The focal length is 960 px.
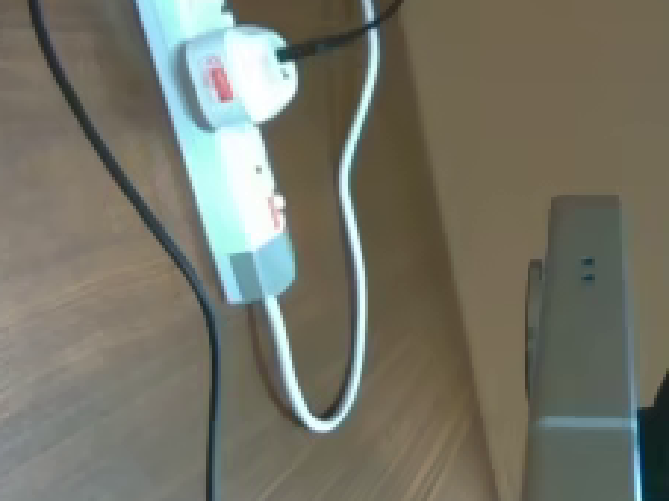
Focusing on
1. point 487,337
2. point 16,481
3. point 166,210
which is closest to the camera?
point 16,481

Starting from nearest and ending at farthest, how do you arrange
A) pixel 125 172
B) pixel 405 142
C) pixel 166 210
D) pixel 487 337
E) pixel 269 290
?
pixel 125 172, pixel 166 210, pixel 269 290, pixel 405 142, pixel 487 337

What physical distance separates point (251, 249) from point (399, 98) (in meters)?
0.369

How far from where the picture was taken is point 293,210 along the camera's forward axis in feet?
2.174

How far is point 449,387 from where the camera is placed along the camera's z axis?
0.910 m

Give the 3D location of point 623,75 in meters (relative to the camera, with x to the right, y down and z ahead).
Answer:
(0.261, -0.162, 0.849)

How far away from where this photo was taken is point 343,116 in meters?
0.766

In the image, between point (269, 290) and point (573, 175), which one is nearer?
point (269, 290)

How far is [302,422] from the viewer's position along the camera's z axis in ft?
2.070

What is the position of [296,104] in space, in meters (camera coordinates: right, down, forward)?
(-0.023, -0.100, 0.691)

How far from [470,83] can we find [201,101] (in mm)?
437

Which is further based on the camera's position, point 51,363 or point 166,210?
point 166,210

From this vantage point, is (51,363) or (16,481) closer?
(16,481)

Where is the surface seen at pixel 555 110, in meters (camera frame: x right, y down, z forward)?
(0.205, -0.132, 0.882)

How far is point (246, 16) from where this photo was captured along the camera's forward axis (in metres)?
0.643

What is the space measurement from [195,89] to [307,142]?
183mm

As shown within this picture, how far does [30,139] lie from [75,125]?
3.1 cm

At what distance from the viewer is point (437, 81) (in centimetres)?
91.8

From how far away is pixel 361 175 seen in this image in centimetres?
77.9

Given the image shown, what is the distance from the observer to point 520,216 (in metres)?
0.927

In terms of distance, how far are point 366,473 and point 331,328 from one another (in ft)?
0.374

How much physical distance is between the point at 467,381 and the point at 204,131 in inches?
19.86

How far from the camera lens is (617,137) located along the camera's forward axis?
86.6 centimetres
